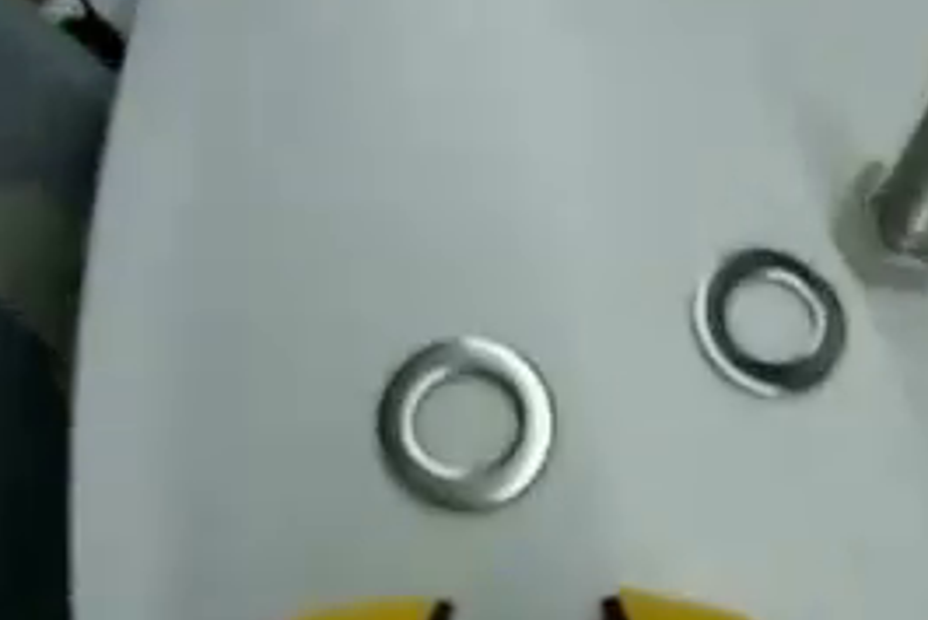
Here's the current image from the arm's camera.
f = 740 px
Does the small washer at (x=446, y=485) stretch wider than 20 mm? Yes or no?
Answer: yes
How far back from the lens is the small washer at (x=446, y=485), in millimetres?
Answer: 144
